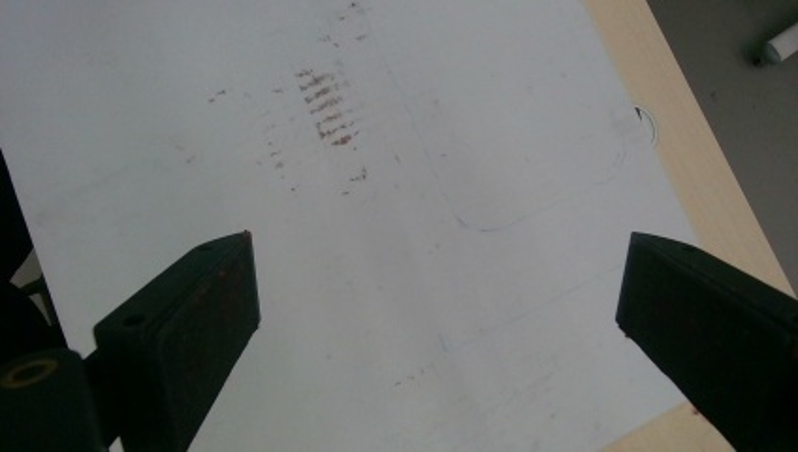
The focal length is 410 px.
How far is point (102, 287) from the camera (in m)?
0.30
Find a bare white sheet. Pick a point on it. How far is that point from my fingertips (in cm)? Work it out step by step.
Where the fingertips would meet: pixel (430, 257), depth ≈ 11.2 cm
Bare white sheet: pixel (394, 236), depth ≈ 33.4 cm
Forward = object depth − fingertip depth = 33.4 − 11.2 = 22.2 cm
Right of the fingertips ≈ -1.1 cm
Down from the fingertips ≈ -0.1 cm
Total distance = √(forward² + right² + down²) = √(22.2² + (-1.1)² + (-0.1)²) = 22.2 cm
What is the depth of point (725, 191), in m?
0.41
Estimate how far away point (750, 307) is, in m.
0.06
